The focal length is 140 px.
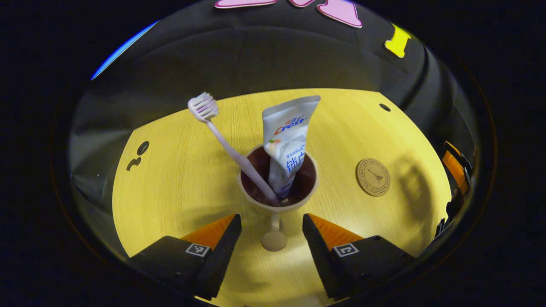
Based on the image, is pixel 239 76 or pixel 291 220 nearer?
pixel 291 220

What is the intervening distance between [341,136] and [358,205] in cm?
17.7

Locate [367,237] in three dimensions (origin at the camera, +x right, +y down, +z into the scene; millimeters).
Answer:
(168, 160, 155)

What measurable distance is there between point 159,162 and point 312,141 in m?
0.348

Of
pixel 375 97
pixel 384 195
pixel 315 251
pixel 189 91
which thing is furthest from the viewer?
pixel 375 97

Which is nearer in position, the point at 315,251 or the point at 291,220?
the point at 315,251

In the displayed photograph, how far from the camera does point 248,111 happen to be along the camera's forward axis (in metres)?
0.327

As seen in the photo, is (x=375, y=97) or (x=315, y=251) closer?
(x=315, y=251)

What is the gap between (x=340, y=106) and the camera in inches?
13.85

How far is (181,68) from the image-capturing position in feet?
0.614

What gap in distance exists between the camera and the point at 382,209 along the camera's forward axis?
18.3 cm

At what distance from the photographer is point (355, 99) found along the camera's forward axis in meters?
0.385

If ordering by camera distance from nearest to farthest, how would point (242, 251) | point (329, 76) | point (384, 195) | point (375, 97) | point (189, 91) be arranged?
1. point (242, 251)
2. point (384, 195)
3. point (189, 91)
4. point (329, 76)
5. point (375, 97)

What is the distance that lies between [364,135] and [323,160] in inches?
6.32

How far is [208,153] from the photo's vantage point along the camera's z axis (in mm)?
252

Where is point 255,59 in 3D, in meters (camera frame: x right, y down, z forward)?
(-0.038, -0.249, 0.231)

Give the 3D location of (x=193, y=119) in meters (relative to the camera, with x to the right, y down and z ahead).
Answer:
(-0.214, -0.115, 0.314)

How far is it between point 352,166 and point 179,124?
43.9 cm

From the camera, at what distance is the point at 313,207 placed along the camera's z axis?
7.71 inches

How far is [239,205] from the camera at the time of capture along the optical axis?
0.197 meters

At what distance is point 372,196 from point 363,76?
1.542ft

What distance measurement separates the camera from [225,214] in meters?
0.187

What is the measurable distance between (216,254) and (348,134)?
33.8 cm
